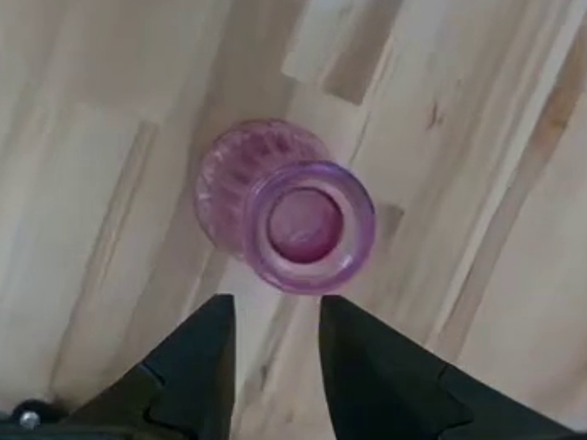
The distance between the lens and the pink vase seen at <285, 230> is 14.3 centimeters.
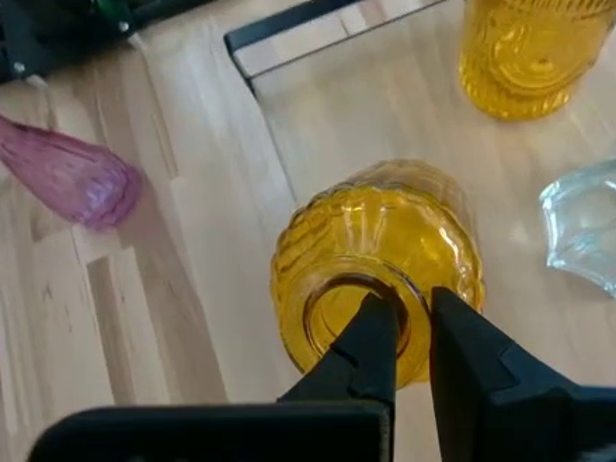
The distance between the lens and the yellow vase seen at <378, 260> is 10.5 centimeters.
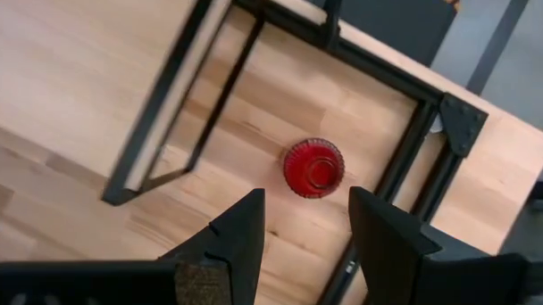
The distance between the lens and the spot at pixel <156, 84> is 19.9 centimeters.
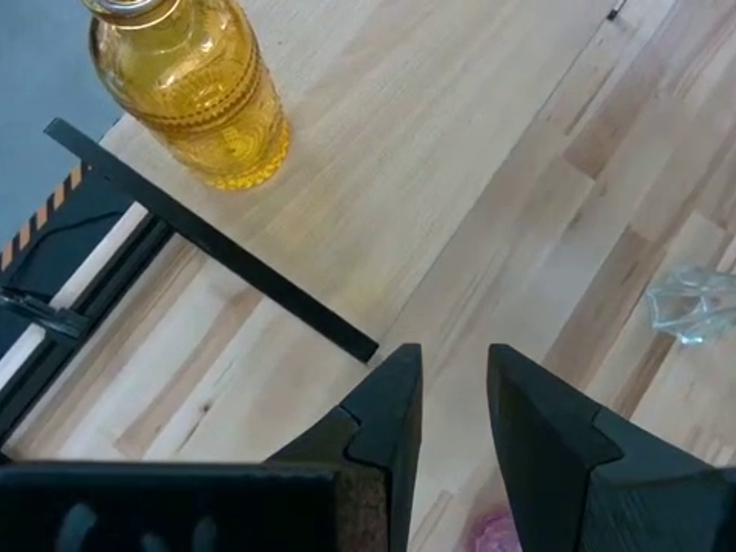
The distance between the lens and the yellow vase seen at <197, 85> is 20.3 centimeters.
